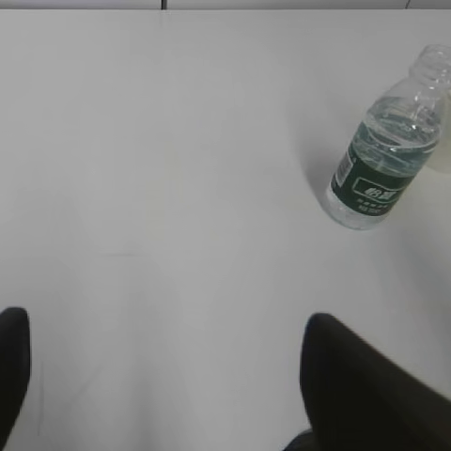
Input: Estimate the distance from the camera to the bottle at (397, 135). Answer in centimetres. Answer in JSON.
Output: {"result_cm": 35.1}
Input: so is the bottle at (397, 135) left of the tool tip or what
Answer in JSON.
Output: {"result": false}
